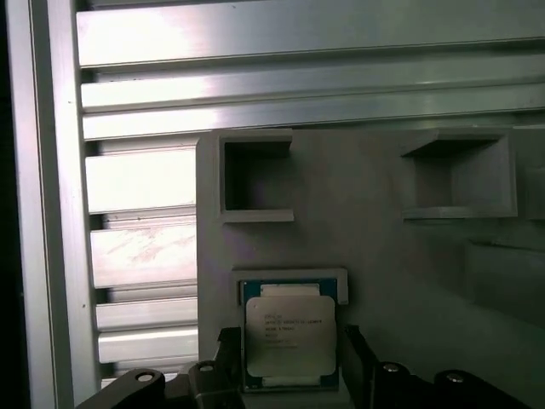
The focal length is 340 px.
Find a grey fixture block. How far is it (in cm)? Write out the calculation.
Location: (462, 169)
Endpoints: (412, 175), (514, 172)
Apparent span = √((514 - 412)² + (175 - 172)²) = 102 px
Actual span ≈ 4.7 cm
Depth = focal length · actual span / apparent span = 340 · 4.7 / 102 = 15.7 cm
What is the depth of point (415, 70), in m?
0.187
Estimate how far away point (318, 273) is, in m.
0.166
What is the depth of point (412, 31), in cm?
18.7
